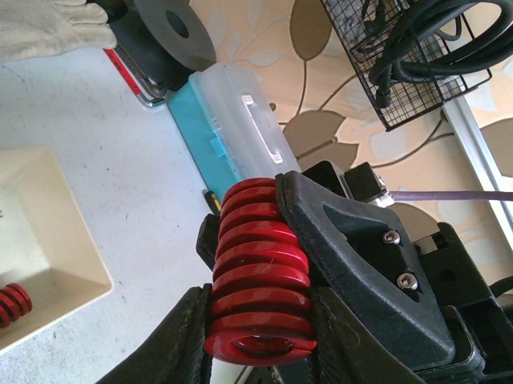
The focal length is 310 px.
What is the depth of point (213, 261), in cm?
11.5
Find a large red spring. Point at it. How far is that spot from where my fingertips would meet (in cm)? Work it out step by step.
Where the fingertips would meet: at (263, 305), depth ≈ 9.5 cm
Large red spring: at (260, 327), depth ≈ 7.5 cm
Forward = object depth - fingertip depth = 7.5 - 9.5 = -2.0 cm
Right of the fingertips ≈ -0.1 cm
Down from the fingertips ≈ -0.2 cm
Straight-line distance = sqrt(forward^2 + right^2 + down^2) = sqrt((-2.0)^2 + (-0.1)^2 + (-0.2)^2) = 2.0 cm
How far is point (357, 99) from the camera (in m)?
0.557
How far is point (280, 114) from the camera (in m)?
0.623
